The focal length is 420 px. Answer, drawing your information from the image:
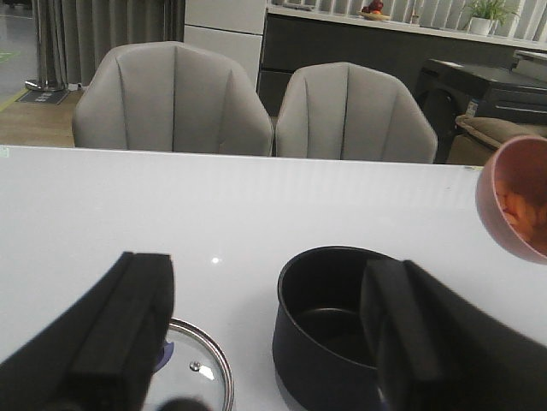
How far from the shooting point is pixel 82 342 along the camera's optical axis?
7.2 centimetres

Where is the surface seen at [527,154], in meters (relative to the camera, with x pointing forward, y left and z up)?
(0.436, -0.262, 0.033)

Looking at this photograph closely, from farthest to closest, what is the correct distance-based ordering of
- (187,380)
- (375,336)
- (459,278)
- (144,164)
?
(144,164) → (459,278) → (187,380) → (375,336)

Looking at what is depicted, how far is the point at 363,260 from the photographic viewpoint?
0.467 metres

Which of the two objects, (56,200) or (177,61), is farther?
(177,61)

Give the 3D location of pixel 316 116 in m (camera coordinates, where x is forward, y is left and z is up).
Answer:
(1.218, -0.124, 0.202)

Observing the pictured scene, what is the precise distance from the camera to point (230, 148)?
3.732 ft

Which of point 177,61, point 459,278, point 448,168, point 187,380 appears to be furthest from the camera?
point 177,61

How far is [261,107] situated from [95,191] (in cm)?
55.1

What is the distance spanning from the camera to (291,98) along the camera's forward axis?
1166 millimetres

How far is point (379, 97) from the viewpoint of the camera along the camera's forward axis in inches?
49.10

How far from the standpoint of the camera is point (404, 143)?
1.229 m

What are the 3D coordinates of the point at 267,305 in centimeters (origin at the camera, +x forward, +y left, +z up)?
(49.9, 0.8, -14.1)

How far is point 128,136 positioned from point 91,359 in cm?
108.1

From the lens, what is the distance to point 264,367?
0.419 metres

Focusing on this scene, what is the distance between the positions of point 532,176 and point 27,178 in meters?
0.725

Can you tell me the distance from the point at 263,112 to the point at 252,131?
0.202 feet

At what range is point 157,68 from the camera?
1099mm

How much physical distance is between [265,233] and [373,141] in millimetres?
726

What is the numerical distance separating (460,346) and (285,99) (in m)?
1.124

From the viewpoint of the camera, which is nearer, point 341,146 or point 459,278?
point 459,278

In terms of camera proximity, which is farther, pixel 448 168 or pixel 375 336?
pixel 448 168

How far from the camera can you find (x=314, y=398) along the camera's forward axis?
364 mm
